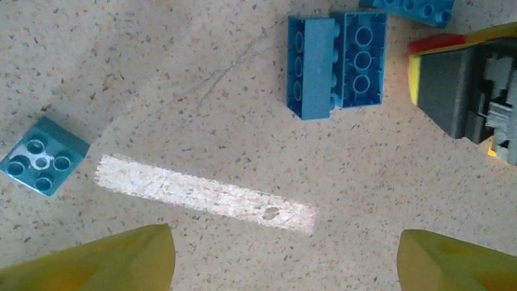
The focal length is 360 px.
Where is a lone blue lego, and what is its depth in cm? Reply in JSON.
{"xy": [42, 156], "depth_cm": 20.1}
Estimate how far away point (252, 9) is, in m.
0.23
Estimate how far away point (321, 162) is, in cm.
28.2
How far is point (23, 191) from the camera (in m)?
0.22
